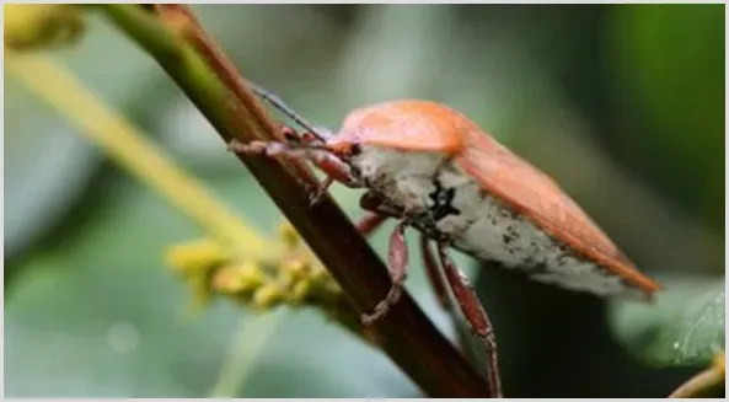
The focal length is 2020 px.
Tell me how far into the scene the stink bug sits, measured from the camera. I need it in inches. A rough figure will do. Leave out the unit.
5
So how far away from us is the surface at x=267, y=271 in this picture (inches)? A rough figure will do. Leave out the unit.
5
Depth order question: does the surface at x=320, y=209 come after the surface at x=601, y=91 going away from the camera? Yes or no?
no
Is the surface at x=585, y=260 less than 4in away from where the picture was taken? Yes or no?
no
